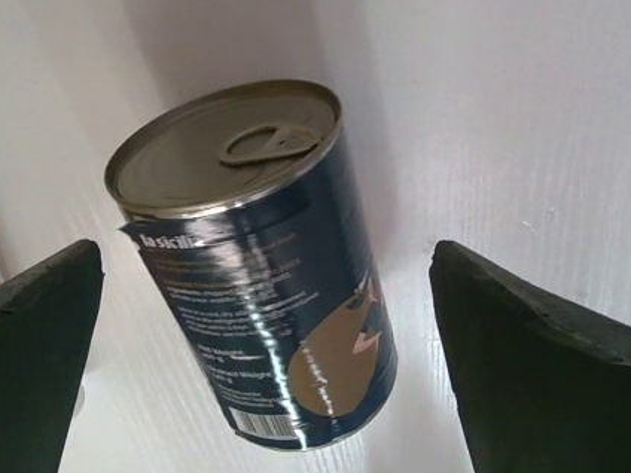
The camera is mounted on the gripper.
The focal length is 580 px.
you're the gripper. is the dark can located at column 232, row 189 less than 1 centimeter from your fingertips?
No.

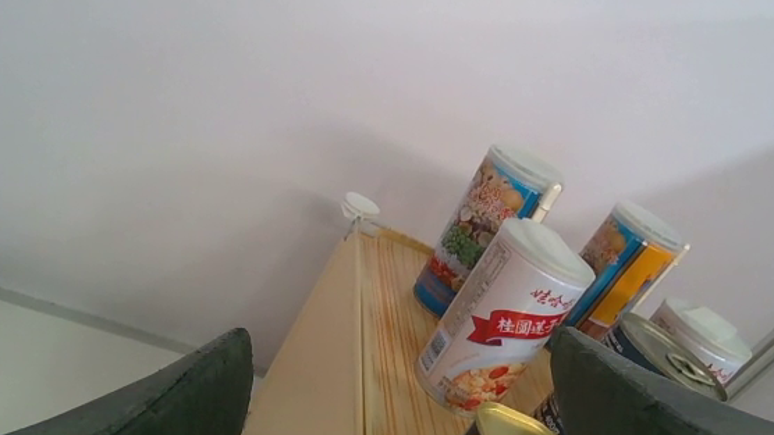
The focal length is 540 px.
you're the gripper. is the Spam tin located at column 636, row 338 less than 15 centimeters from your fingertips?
No.

